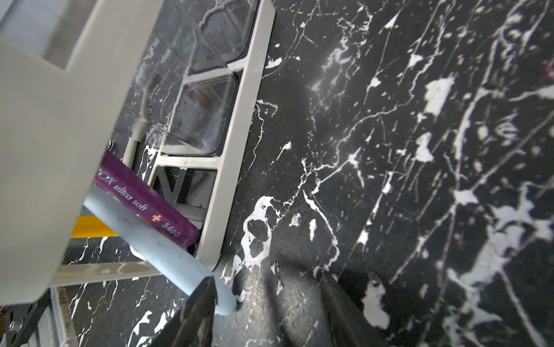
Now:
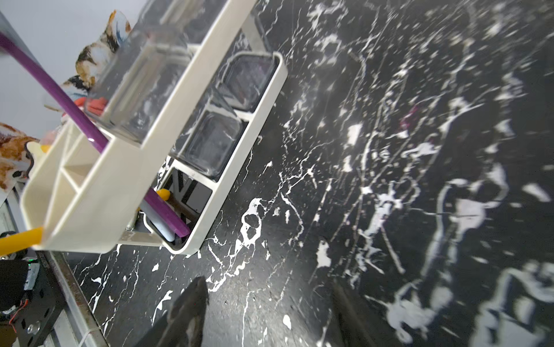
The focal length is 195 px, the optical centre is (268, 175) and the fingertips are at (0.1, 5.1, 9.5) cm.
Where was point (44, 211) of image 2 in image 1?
out of view
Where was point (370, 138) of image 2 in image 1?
[472, 102]
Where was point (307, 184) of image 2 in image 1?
[347, 180]
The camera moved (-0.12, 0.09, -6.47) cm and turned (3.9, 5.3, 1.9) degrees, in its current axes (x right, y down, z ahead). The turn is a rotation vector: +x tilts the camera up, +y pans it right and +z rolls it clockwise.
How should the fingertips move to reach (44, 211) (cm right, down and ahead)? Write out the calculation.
In image 1: out of view, so can't triangulate
Estimated depth ~ 13.6 cm
Right of the camera = (x - centre x) * depth / focal length = (44 - 268) * 13.6 / 195 = -15.6 cm
Down from the camera = (y - centre y) * depth / focal length = (211 - 175) * 13.6 / 195 = 2.5 cm
From the fingertips = (right, down, depth) - fingertips = (-15.6, 2.5, 13.6) - (0.1, 5.1, 9.5) = (-15.7, -2.6, 4.1) cm
Would the fingertips close on that exact spot? no
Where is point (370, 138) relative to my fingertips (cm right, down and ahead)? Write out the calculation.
In image 1: (472, 102)
Lens distortion: small
With the camera's turn undone = (472, 102) rotated by (-3.9, -5.3, -1.9) degrees = (432, 116)
Shift in x = 432 - 370 = 62 px
Pixels from centre = 432 - 268 = 164 px
Depth = (focal length * move right - pixels from centre * move ahead) / shift = (195 * (-0.12) - 164 * (-6.47)) / 62 = (-23.4 - (-1061.08)) / 62 = 1037.68 / 62 = 16.7 cm
Right of the camera ~ 8.7 cm
Down from the camera ~ -2.9 cm
From the fingertips = (right, down, depth) - fingertips = (8.7, -2.9, 16.7) - (0.1, 5.1, 9.5) = (8.6, -8.0, 7.2) cm
Would the fingertips close on that exact spot? no
